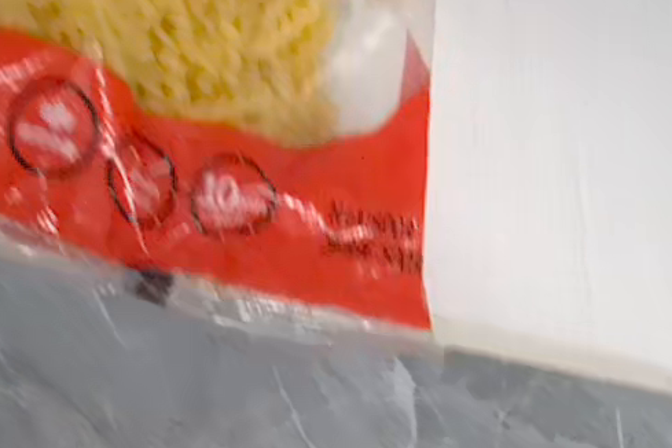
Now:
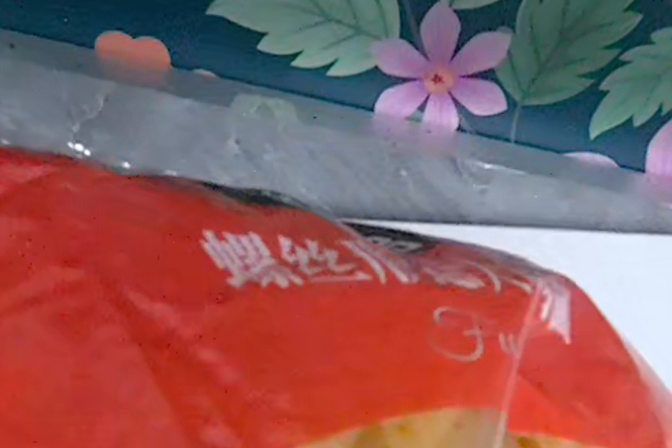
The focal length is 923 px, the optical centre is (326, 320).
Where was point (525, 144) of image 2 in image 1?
out of view
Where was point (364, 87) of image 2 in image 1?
out of view
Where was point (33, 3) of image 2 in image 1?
out of view
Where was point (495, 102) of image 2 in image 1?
out of view
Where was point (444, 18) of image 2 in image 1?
out of view
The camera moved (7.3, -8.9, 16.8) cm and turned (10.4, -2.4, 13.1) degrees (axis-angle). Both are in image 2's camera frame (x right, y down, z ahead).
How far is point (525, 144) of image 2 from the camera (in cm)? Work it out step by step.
Match in image 1: out of view, so can't triangulate
Depth by eye ≈ 41.8 cm
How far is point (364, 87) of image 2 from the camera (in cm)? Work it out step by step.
Match in image 1: out of view, so can't triangulate
Depth by eye ≈ 40.4 cm
